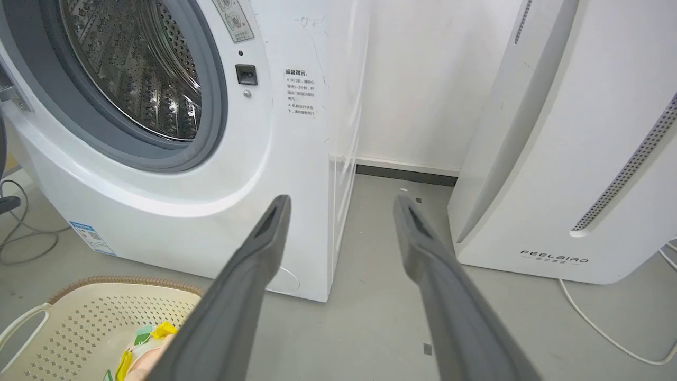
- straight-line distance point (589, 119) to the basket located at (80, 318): 0.917 m.
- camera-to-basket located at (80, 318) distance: 0.455 m.
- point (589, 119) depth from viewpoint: 0.371 m.
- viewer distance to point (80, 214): 0.535 m.
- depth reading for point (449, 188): 0.919 m.
